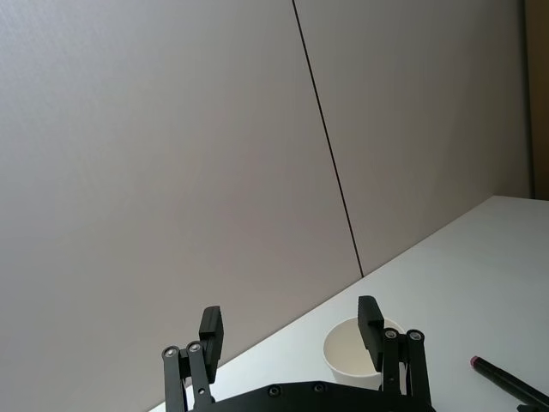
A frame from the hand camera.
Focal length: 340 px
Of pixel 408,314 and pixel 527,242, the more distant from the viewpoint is pixel 527,242.
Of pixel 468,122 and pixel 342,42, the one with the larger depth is pixel 468,122.
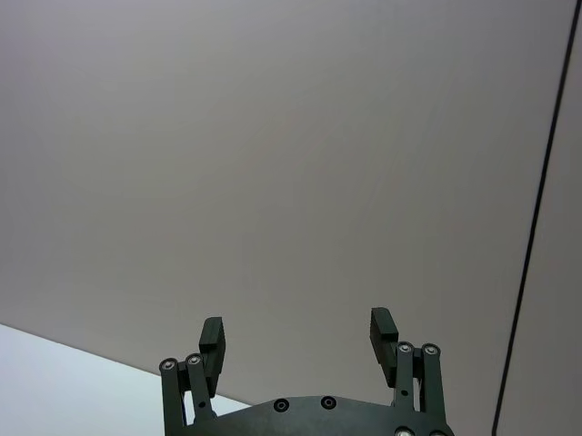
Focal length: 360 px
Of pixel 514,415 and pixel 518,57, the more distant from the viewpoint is pixel 514,415.
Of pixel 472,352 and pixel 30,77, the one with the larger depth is pixel 30,77.
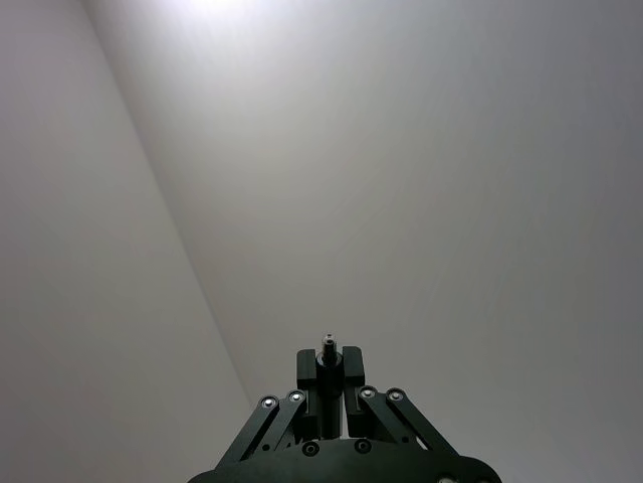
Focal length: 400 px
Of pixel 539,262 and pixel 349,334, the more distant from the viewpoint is pixel 349,334.
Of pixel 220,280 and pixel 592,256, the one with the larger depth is pixel 220,280.
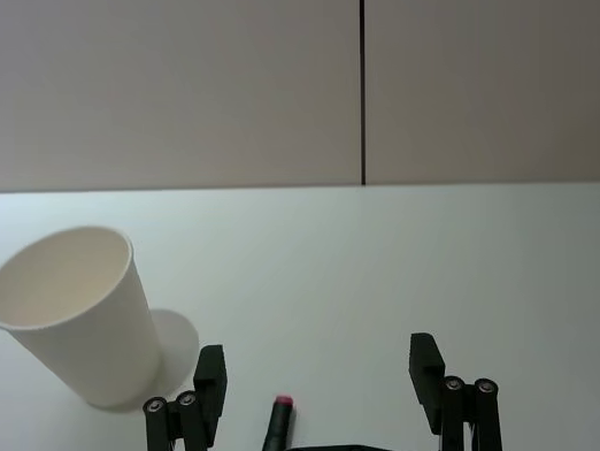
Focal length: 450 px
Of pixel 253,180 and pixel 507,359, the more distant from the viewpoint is pixel 253,180.
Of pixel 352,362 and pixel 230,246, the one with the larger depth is pixel 230,246.
